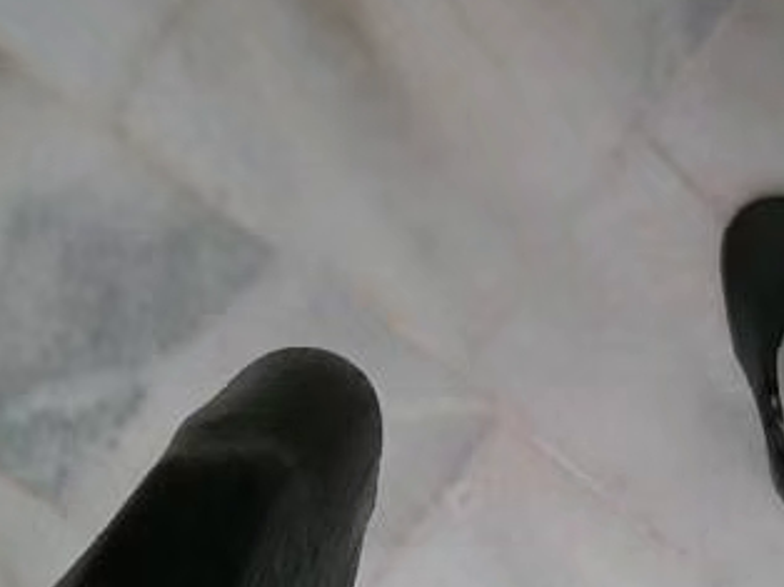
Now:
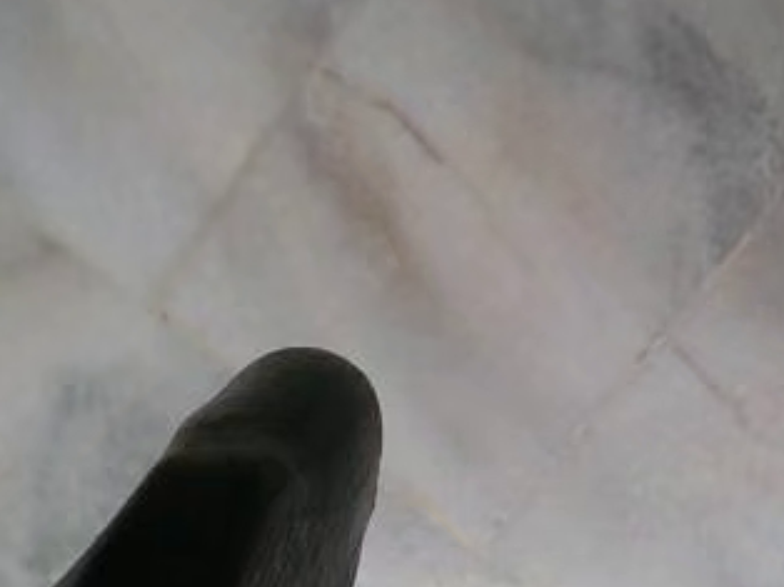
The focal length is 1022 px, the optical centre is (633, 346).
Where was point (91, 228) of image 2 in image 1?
[41, 39]
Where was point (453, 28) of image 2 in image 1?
out of view
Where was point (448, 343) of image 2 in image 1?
[416, 148]
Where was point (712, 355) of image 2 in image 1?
[689, 151]
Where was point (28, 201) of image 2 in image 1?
out of view
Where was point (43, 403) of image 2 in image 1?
out of view
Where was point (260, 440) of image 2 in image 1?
on the gripper
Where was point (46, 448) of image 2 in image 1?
out of view
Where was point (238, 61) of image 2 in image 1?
out of view
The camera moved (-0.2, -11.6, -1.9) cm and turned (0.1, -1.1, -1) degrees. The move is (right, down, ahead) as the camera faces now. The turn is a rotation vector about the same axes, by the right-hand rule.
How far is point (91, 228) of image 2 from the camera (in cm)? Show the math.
Match in image 1: (41, 39)
Lens distortion: small
Without the rotation = (41, 39) rotated by (-0.1, 1.1, 1) degrees = (73, 34)
Disparity in y = 34 - 228 = -194 px
Pixels from centre = 34 - 346 = -312 px
Depth = (focal length * move down - pixels from centre * move ahead) / disparity = (1022 * (-11.6) - (-312) * (-1.9)) / (-194) = (-11855.2 - 592.8) / (-194) = -12448 / (-194) = 64.2 cm
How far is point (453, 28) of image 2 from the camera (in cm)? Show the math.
Match in image 1: out of view, so can't triangulate
Depth by eye: about 59.5 cm
